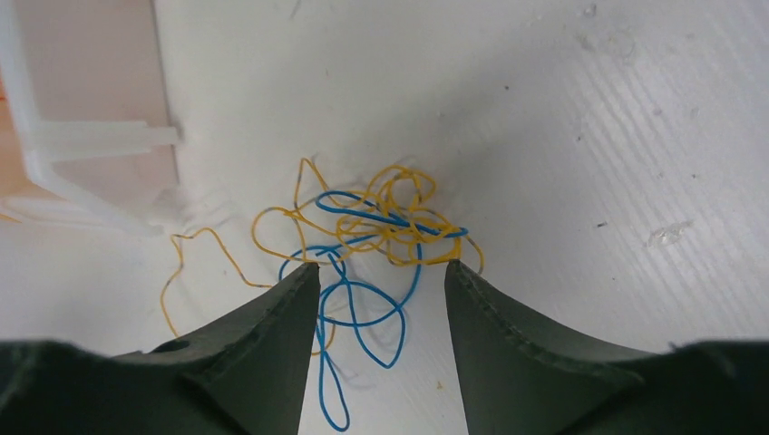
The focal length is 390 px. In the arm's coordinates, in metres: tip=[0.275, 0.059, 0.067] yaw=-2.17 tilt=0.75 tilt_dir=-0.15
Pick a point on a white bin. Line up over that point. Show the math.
White bin: at (89, 136)
Going straight down, the gripper lands at: (417, 231)
Error right in the image ≈ -0.146 m
Error up in the image ≈ 0.046 m
Image right, in the arm's axes = (cos(yaw), sin(yaw)) = (cos(-2.17), sin(-2.17)) = (-0.564, -0.826)
Image up, in the arm's axes = (-sin(yaw), cos(yaw)) = (0.826, -0.564)
Move = error right * image right + error up * image up = -0.146 * (-0.564, -0.826) + 0.046 * (0.826, -0.564) = (0.120, 0.095) m
Goal = tip + move = (0.275, 0.059) + (0.120, 0.095) = (0.395, 0.154) m
Distance to move = sqrt(0.120^2 + 0.095^2) = 0.153 m
Lined up before moving (within 0.02 m)? 0.153 >= 0.02, so no
